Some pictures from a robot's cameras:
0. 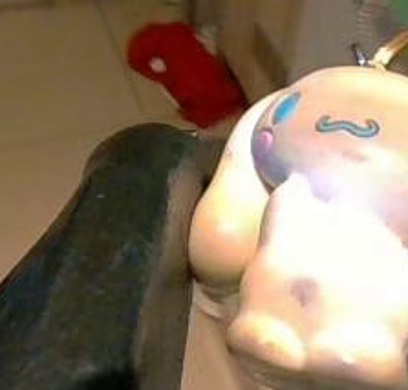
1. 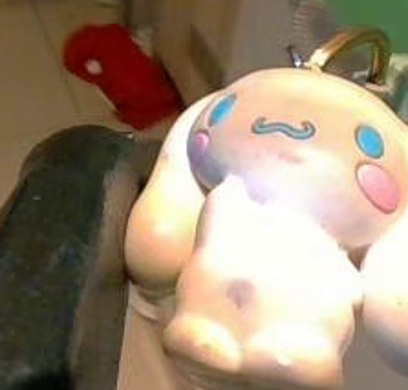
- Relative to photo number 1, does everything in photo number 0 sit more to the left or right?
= right
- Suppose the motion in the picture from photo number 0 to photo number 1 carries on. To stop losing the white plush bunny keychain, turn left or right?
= left
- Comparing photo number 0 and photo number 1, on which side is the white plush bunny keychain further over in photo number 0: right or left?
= right
